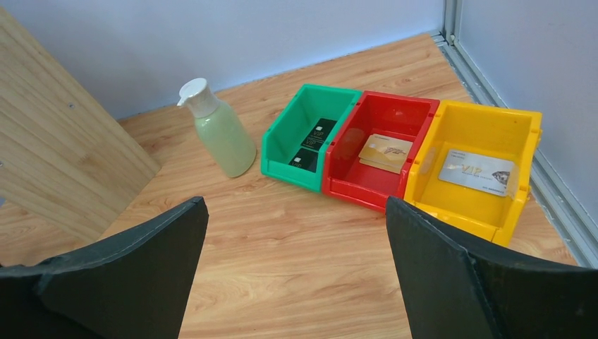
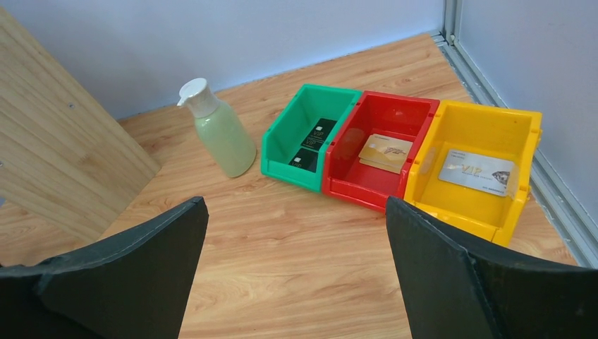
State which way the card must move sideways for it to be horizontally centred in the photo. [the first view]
left

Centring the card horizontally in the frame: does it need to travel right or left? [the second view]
left

